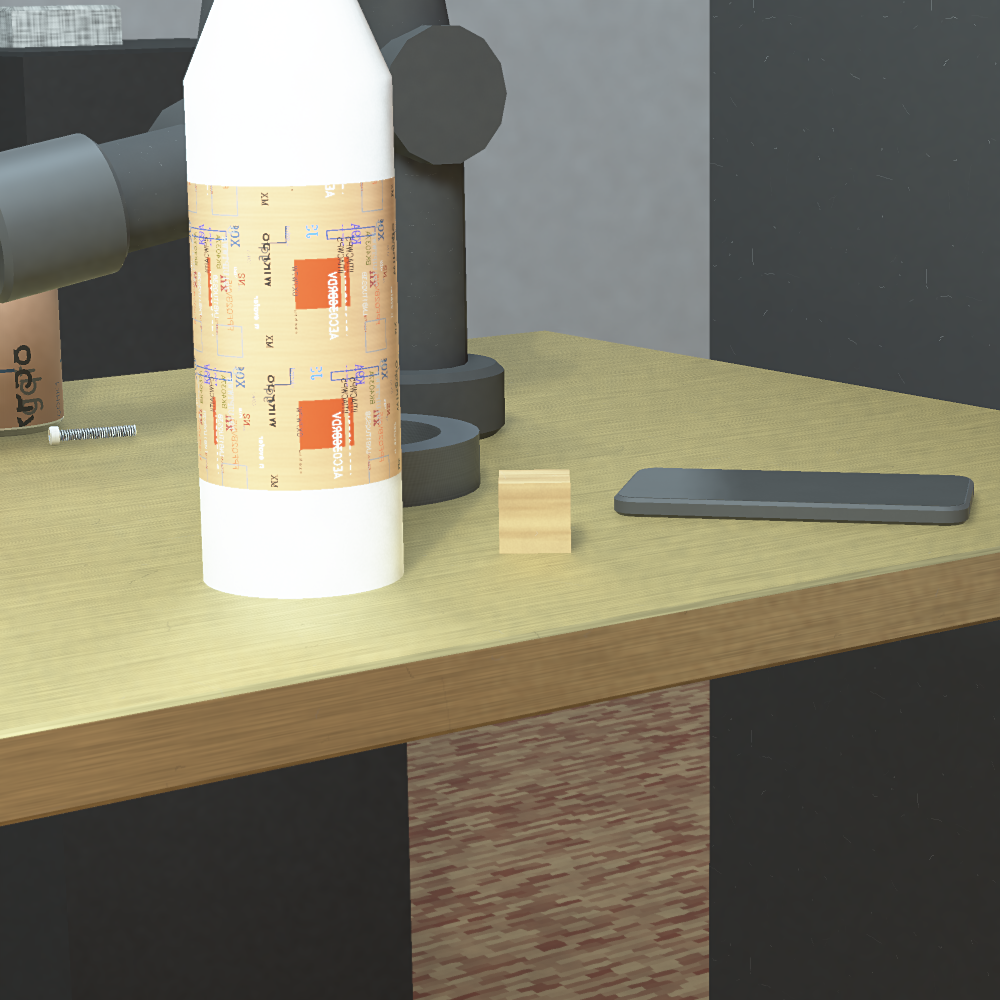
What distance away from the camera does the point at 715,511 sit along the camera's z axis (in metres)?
1.06

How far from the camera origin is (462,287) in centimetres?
125.4

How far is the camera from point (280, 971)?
259.9 cm

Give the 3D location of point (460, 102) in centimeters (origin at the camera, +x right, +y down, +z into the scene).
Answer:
(-1.9, -19.0, 121.9)

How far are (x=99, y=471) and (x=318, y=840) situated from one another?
1.46 meters

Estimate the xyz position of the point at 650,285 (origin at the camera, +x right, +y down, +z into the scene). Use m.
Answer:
(0.272, -0.388, 4.621)

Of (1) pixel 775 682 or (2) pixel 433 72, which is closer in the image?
(2) pixel 433 72

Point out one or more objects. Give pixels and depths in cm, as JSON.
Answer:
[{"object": "bolt", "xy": [89, 433], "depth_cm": 125.9}, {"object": "phone", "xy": [797, 496], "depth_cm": 106.2}]

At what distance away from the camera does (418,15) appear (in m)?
1.21

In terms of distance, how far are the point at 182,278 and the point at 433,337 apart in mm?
1208

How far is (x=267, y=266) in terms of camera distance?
35.83 inches

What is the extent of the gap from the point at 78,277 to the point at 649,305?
3510 mm

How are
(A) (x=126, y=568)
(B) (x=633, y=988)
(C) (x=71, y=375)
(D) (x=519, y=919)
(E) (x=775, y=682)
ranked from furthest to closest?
1. (D) (x=519, y=919)
2. (B) (x=633, y=988)
3. (C) (x=71, y=375)
4. (E) (x=775, y=682)
5. (A) (x=126, y=568)

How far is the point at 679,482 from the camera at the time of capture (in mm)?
1095

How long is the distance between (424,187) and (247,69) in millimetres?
334

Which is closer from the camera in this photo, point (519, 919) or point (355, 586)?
point (355, 586)

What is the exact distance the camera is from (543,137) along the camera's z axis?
4490mm

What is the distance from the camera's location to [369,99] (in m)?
0.91
